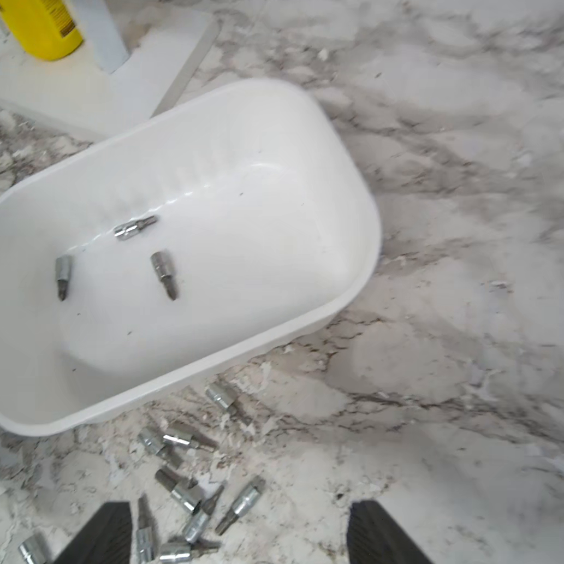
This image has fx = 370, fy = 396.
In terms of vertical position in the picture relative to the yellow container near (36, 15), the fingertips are further down.
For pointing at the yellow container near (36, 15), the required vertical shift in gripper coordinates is up.
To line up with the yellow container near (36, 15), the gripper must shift left.
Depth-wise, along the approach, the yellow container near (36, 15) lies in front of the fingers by 0.331 meters.
